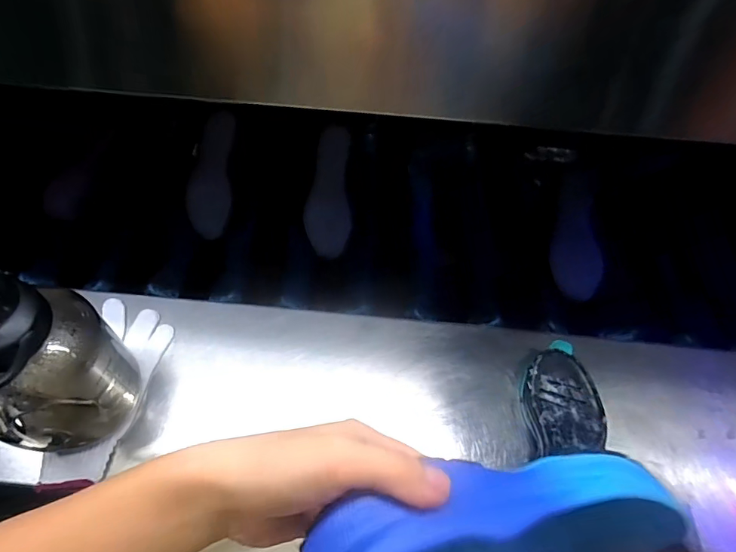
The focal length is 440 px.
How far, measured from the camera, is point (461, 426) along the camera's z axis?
517 millimetres

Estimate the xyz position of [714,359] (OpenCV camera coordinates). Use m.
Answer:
(0.439, 0.108, 0.617)

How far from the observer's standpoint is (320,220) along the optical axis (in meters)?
0.675

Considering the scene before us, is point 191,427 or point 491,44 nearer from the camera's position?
point 191,427

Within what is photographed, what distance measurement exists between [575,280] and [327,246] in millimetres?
365

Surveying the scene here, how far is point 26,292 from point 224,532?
268 millimetres

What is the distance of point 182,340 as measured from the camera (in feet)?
1.713

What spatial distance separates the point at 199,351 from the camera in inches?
20.41

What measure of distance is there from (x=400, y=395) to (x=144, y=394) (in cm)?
29.9

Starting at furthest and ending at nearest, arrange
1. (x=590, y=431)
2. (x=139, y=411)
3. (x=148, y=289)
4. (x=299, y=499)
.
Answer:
(x=148, y=289) → (x=590, y=431) → (x=139, y=411) → (x=299, y=499)

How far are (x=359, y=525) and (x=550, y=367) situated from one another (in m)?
0.427

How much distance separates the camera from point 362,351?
1.787 feet

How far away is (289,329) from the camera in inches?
21.32

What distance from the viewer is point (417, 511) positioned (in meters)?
0.194

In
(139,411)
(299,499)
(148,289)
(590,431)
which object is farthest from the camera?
(148,289)

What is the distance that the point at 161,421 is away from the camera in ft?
1.550

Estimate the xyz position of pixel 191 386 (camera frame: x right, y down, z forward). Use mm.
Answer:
(-210, 131, 497)

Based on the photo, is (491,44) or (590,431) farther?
(491,44)

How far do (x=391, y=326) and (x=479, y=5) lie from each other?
44.1cm

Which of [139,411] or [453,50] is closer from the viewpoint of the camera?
[139,411]

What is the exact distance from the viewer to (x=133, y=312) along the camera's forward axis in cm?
53.1

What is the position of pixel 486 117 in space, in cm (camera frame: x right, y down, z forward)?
(17.8, -24.3, 69.7)

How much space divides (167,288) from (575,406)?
0.547 m
